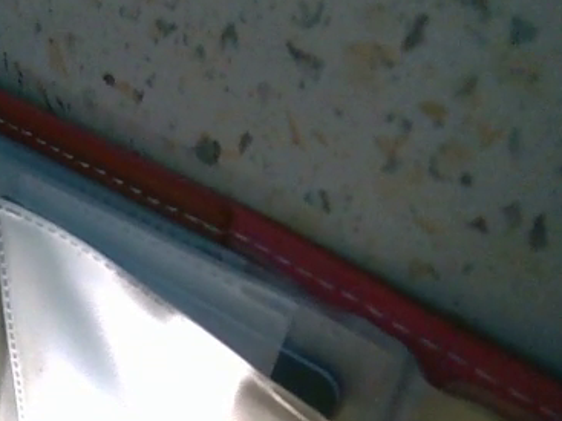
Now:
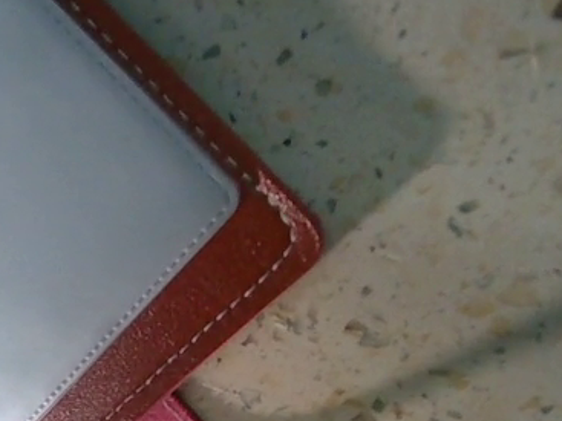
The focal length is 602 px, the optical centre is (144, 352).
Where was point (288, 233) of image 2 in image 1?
moved
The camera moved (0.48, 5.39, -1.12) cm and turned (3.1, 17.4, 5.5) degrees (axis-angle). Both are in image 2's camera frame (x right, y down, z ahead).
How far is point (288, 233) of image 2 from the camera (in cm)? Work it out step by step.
Same point in image 1: it moved, so can't triangulate
Estimated depth: about 8.1 cm
